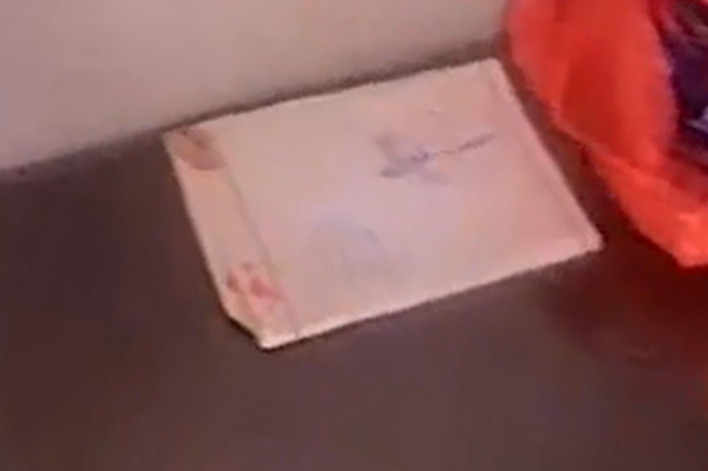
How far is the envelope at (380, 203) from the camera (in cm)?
76.4
